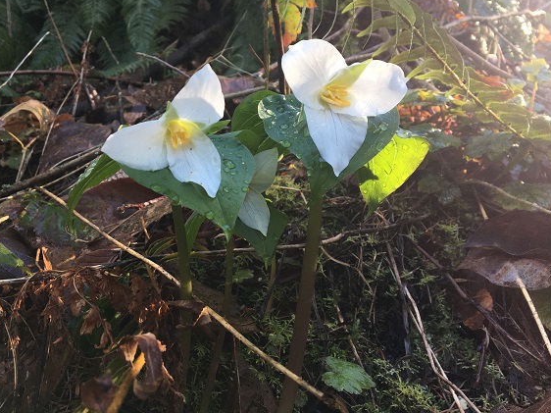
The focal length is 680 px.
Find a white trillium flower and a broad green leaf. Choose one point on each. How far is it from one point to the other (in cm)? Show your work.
White trillium flower: pixel (339, 96), depth ≈ 43.5 cm
Broad green leaf: pixel (306, 149), depth ≈ 42.0 cm
Difference across the image ≈ 4.1 cm
Depth difference = 43.5 − 42.0 = 1.5 cm
Distance = √(difference across the image² + depth difference²) = √(4.1² + 1.5²) = 4.4 cm
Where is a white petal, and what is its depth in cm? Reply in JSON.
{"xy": [311, 69], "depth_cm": 42.7}
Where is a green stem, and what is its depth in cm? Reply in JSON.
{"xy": [183, 286], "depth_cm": 45.4}
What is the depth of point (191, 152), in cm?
41.2
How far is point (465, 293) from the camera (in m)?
0.593
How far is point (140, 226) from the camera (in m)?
0.581
